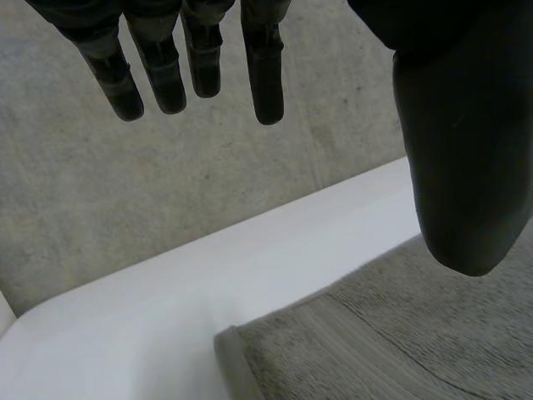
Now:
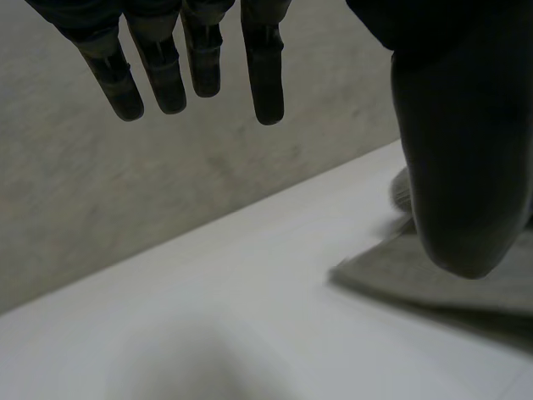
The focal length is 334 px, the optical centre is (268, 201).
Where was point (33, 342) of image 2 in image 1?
[170, 289]
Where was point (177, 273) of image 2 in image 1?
[292, 238]
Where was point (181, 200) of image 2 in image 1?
[285, 170]
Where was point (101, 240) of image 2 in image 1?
[213, 204]
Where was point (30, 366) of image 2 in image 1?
[175, 308]
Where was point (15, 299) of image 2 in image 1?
[143, 252]
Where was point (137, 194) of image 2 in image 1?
[246, 162]
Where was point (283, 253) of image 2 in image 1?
[406, 223]
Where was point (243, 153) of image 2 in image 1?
[346, 125]
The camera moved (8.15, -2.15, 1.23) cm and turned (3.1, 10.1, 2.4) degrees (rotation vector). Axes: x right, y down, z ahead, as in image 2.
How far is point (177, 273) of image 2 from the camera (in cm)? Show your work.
Match in image 1: (292, 238)
Lens distortion: small
With the camera's turn undone = (292, 238) rotated by (-3.1, -10.1, -2.4) degrees = (235, 257)
Parallax in x = 235 - 177 = 58 px
Pixels from centre = 235 - 268 = -33 px
Depth = (focal length * move right - pixels from centre * move ahead) / parallax = (334 * 8.15 - (-33) * 1.23) / 58 = (2722.1 - (-40.59)) / 58 = 2762.69 / 58 = 47.6 cm
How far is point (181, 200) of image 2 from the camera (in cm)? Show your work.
Match in image 1: (285, 170)
Lens distortion: small
With the camera's turn undone = (285, 170) rotated by (-3.1, -10.1, -2.4) degrees = (225, 189)
Parallax in x = 225 - 181 = 44 px
Pixels from centre = 225 - 268 = -43 px
Depth = (focal length * move right - pixels from centre * move ahead) / parallax = (334 * 8.15 - (-43) * 1.23) / 44 = (2722.1 - (-52.89)) / 44 = 2774.99 / 44 = 63.1 cm
